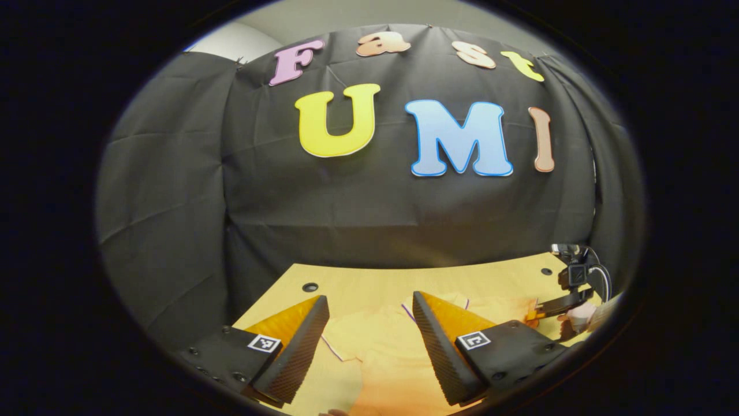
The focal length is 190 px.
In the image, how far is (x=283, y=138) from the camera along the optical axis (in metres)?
0.72

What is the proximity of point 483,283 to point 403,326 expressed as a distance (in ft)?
1.08

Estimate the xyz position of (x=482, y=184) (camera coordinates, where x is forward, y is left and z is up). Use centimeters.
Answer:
(58.5, -42.2, 11.5)

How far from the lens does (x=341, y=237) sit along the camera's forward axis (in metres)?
0.72

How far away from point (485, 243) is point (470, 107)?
62.6 cm

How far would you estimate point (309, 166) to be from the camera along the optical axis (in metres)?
0.72

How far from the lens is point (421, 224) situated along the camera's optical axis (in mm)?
659

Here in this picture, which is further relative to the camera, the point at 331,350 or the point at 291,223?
the point at 291,223

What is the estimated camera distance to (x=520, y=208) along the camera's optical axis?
0.56 m

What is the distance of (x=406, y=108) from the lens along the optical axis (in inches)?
24.94

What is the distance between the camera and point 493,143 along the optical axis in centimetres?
54.5

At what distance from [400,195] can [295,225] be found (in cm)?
45.8

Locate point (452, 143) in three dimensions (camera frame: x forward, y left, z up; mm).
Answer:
(601, -313, 292)

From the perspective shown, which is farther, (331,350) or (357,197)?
(357,197)

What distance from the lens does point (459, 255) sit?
2.110ft

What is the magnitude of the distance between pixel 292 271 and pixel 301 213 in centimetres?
28.2

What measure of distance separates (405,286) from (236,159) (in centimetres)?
105.6

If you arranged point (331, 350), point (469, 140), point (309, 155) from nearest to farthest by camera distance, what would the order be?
point (331, 350) → point (469, 140) → point (309, 155)

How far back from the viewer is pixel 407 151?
657mm

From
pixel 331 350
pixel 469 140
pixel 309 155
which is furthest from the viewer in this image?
pixel 309 155

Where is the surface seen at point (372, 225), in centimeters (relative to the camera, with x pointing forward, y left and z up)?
(69.3, -1.3, -5.9)

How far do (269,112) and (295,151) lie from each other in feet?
1.14
